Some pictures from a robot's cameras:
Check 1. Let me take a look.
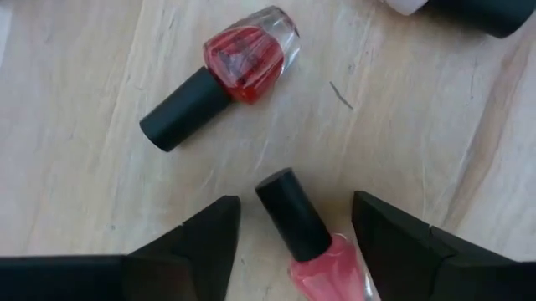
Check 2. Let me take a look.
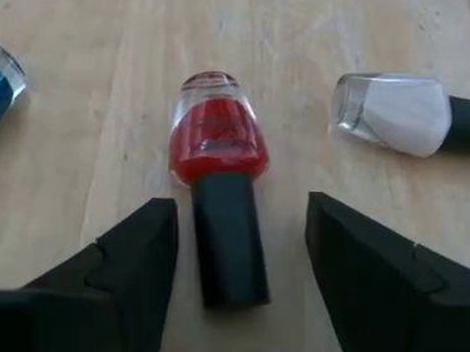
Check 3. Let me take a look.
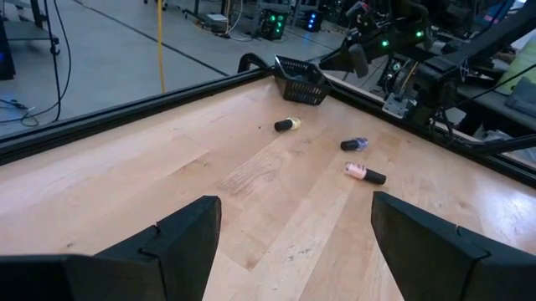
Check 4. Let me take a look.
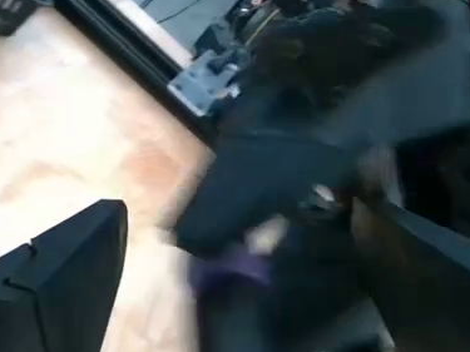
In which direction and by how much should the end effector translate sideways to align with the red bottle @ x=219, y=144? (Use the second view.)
0.5 centimeters left.
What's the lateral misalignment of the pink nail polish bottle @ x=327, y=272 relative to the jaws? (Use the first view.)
1.1 centimeters right.
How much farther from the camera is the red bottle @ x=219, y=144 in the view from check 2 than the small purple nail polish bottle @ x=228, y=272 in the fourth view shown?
2.3 centimeters.
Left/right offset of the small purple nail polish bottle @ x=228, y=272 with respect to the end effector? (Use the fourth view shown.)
0.4 centimeters left.
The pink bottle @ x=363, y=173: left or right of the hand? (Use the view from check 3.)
Right.
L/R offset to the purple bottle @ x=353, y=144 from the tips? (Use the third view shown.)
13.5 centimeters right.
